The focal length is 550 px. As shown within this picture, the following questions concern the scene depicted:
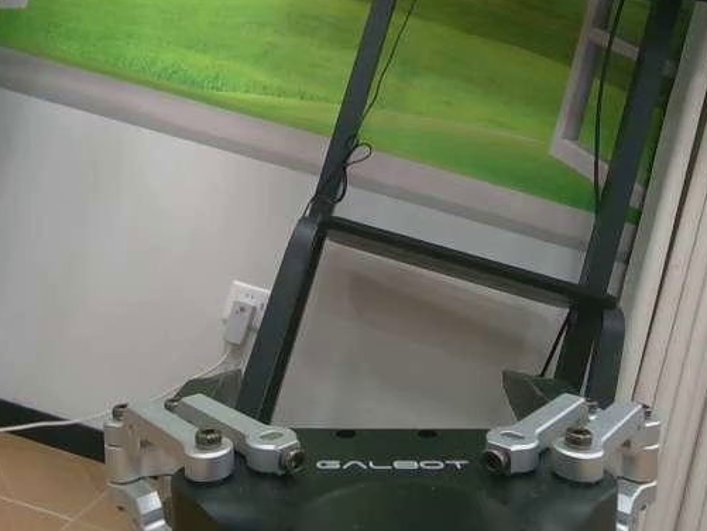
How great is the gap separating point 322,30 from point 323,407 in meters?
0.798

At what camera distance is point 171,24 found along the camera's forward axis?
3.843ft

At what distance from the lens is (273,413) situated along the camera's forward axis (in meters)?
1.038

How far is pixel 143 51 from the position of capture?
1.169 metres

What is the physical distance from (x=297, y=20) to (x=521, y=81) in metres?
0.497

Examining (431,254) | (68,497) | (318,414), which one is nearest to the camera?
(431,254)

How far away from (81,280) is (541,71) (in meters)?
1.071

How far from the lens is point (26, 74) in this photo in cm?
116.6

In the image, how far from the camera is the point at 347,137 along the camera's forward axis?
3.385ft

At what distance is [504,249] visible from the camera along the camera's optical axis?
3.793 ft

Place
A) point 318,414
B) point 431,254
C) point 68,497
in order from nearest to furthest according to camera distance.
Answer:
point 431,254, point 68,497, point 318,414

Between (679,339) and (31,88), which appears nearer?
(679,339)

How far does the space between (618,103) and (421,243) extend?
0.638 metres

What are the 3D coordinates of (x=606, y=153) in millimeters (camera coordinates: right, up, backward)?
(533, 237, -1164)

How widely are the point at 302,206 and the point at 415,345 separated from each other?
0.372 m

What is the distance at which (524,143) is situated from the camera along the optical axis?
1.164 m

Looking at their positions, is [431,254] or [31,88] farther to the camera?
[31,88]

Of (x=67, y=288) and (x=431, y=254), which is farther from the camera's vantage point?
(x=67, y=288)

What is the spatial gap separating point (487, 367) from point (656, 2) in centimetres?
77.9

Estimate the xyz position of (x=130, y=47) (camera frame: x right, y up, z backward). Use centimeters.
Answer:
(-48.1, 47.1, -116.9)

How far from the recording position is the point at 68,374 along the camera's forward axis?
3.767ft

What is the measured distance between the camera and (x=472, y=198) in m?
1.160

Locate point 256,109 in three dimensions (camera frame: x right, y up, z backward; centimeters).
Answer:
(-20.8, 33.2, -116.5)
